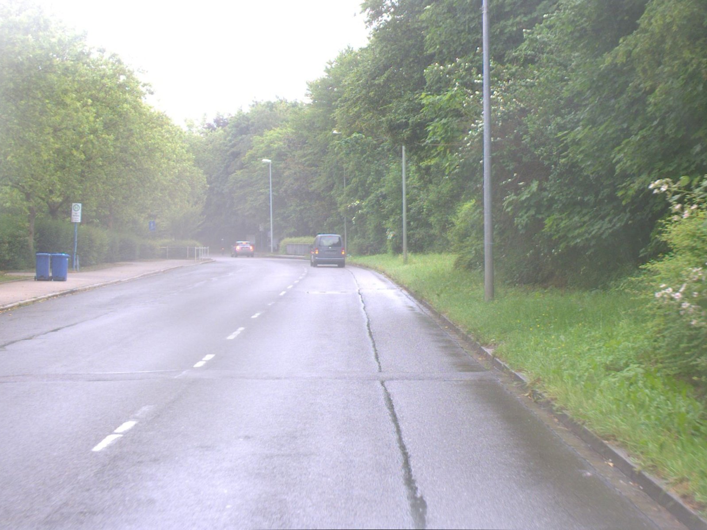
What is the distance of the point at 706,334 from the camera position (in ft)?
37.3

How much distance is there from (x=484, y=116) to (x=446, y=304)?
165 inches

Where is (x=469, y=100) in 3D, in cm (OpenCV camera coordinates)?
(242, -341, 3140)

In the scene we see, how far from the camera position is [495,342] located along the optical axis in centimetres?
2034

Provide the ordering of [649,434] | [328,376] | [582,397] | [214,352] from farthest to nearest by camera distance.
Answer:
[214,352] → [328,376] → [582,397] → [649,434]

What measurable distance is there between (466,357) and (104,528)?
38.1 feet

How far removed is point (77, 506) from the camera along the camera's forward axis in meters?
8.43

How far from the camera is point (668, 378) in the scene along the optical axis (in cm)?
1251

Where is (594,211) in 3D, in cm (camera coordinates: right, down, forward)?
(437, -96, 2739)

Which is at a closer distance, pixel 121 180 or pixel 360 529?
pixel 360 529

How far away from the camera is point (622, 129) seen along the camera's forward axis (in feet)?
77.5

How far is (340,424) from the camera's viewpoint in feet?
40.3

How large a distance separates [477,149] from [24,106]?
1580cm

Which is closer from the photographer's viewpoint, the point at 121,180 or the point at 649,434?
the point at 649,434

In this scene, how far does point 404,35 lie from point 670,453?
1165 inches

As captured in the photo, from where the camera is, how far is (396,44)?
37.5 meters

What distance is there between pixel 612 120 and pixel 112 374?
37.1 feet

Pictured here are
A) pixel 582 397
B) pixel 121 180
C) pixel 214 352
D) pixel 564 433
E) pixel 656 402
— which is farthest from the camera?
pixel 121 180

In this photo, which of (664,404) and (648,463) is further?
(664,404)

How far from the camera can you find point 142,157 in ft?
247

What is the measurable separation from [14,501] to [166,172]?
233 ft

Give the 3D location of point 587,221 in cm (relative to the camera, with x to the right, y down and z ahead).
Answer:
(413, -76, 2666)

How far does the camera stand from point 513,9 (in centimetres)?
3392
